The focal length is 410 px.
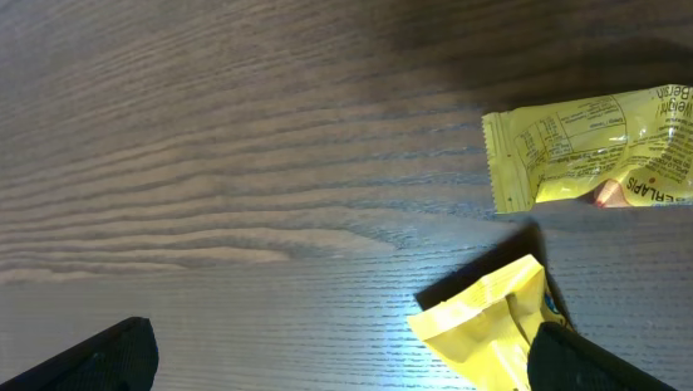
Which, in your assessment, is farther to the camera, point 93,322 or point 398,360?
point 93,322

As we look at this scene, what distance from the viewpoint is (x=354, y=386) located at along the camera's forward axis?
0.732 feet

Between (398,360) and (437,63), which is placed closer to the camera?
(437,63)

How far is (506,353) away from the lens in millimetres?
165

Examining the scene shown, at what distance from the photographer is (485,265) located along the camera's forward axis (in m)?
0.19

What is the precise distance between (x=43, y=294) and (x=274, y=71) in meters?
0.26

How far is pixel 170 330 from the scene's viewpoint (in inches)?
10.39

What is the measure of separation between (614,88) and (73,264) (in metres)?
0.34

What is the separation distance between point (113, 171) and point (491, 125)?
0.764 feet

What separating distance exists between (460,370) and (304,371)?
97 millimetres

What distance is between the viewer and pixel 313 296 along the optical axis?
0.23m

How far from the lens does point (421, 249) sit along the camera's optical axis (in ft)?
0.66

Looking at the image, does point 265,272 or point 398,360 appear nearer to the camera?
point 398,360

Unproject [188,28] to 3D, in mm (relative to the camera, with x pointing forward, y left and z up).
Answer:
(230, 90, 95)

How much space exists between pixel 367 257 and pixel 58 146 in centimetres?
23.2

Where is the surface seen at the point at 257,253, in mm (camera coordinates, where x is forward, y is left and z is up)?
(233, 51, -33)

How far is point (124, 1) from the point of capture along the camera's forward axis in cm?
24.4

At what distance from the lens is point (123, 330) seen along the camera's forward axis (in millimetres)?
83

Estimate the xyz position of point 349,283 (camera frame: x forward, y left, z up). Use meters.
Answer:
(0.216, -0.002, -0.047)

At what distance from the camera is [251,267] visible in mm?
236

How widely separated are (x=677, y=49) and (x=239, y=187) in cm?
20.9

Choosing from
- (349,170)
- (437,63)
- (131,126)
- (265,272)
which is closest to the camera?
(437,63)

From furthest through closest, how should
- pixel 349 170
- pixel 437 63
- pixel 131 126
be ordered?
pixel 131 126, pixel 349 170, pixel 437 63
